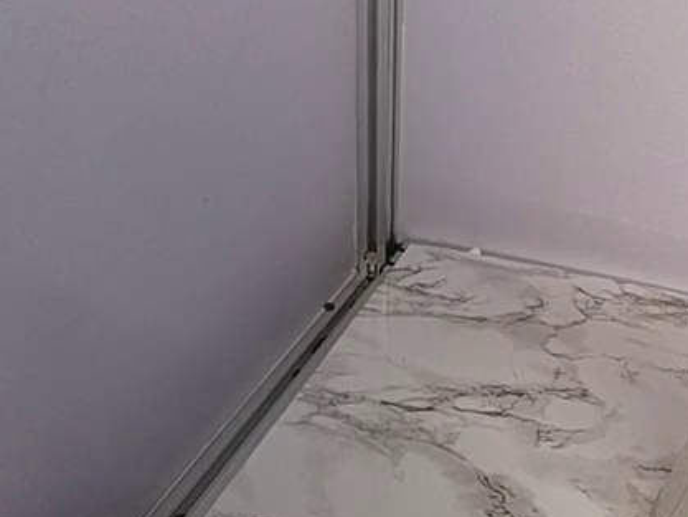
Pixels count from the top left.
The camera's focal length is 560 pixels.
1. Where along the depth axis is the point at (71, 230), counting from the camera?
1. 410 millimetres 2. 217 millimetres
2
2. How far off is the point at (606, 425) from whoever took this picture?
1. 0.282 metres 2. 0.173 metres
1
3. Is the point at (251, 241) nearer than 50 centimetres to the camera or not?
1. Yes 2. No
1
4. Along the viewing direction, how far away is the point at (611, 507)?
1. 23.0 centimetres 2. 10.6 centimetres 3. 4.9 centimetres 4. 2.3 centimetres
1
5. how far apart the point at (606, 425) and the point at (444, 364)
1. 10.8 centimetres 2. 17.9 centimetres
1
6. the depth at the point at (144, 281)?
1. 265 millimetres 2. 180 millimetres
1
